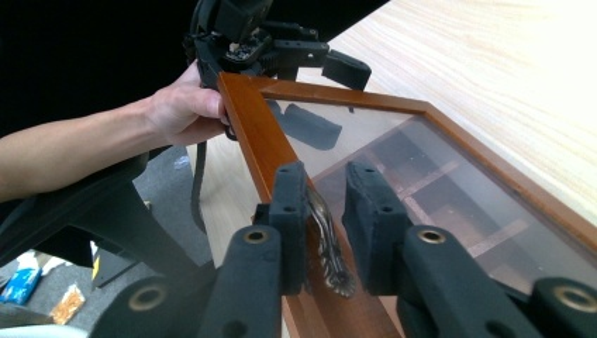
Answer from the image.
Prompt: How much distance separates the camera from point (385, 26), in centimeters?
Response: 49.1

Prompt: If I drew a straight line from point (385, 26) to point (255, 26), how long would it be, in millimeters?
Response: 323

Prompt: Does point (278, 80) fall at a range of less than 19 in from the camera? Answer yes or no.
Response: yes

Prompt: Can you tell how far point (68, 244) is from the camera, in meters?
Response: 1.285

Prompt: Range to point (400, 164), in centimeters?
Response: 22.1

